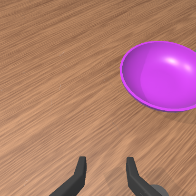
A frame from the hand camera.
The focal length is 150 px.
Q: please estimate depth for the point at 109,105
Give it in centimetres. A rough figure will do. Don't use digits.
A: nineteen centimetres
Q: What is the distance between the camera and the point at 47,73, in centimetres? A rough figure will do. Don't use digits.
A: twenty-three centimetres
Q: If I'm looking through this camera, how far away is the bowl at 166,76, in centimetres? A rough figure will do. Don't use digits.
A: twenty centimetres
